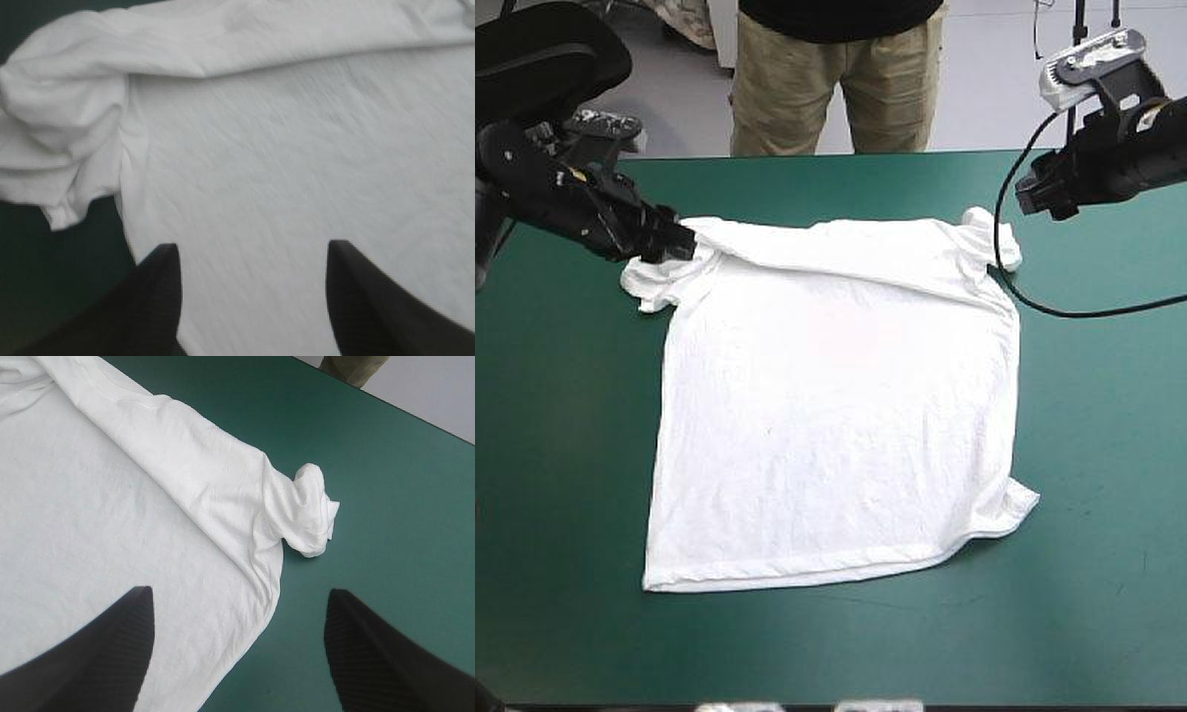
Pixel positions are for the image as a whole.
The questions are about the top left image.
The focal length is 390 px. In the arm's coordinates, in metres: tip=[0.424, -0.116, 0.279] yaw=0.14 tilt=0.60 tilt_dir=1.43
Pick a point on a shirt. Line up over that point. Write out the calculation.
Shirt: at (317, 138)
Spot straight below the gripper: (207, 259)
Error right in the image ≈ 0.101 m
Error up in the image ≈ 0.104 m
Image right, in the arm's axes = (cos(yaw), sin(yaw)) = (cos(0.14), sin(0.14)) = (0.990, 0.140)
Image up, in the arm's axes = (-sin(yaw), cos(yaw)) = (-0.140, 0.990)
Move = error right × image right + error up × image up = 0.101 × (0.990, 0.140) + 0.104 × (-0.140, 0.990) = (0.085, 0.117) m
Target = tip + move = (0.424, -0.116) + (0.085, 0.117) = (0.509, 0.001) m
Distance to move = √(0.085² + 0.117²) = 0.145 m
Lined up to begin with (within 0.02 m)? 0.145 ≥ 0.02, so no
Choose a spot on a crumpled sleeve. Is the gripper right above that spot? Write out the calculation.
Crumpled sleeve: at (55, 138)
Spot straight below the gripper: (207, 259)
Error right in the image ≈ -0.120 m
Error up in the image ≈ 0.099 m
Image right, in the arm's axes = (cos(yaw), sin(yaw)) = (cos(0.14), sin(0.14)) = (0.990, 0.140)
Image up, in the arm's axes = (-sin(yaw), cos(yaw)) = (-0.140, 0.990)
Move = error right × image right + error up × image up = -0.120 × (0.990, 0.140) + 0.099 × (-0.140, 0.990) = (-0.133, 0.081) m
Target = tip + move = (0.424, -0.116) + (-0.133, 0.081) = (0.291, -0.035) m
Distance to move = √((-0.133)² + 0.081²) = 0.156 m
Lined up (within 0.02 m)? 0.156 ≥ 0.02, so no
